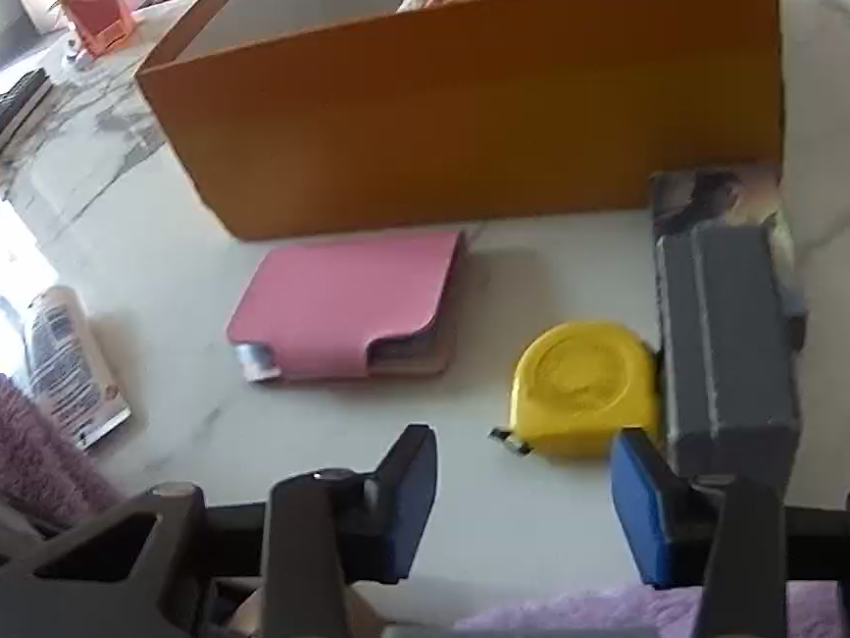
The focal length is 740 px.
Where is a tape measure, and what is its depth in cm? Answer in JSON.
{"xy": [586, 388], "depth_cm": 26.5}
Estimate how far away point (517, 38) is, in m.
0.290
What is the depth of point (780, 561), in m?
0.071
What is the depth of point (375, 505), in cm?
9.0
